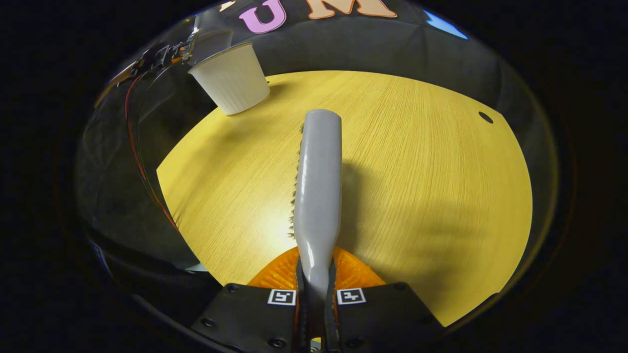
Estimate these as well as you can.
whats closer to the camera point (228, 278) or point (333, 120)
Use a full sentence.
Of point (228, 278) and point (333, 120), the shallower in depth is point (333, 120).
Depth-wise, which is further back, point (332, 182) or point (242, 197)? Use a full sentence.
Ranking point (332, 182) and point (242, 197) by depth, the farther comes out as point (242, 197).
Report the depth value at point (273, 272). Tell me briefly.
The camera is separated from point (273, 272) by 8.7 cm.
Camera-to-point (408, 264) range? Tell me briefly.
Point (408, 264) is at a depth of 12.5 cm.
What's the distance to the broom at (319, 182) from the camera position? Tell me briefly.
The scene depth at the broom at (319, 182) is 10.6 cm.
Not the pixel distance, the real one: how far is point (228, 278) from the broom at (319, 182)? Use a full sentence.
distance from point (228, 278) to the broom at (319, 182) is roughly 19.4 cm
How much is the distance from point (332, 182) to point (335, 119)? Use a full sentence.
The segment joining point (332, 182) and point (335, 119) has a length of 5.9 cm.
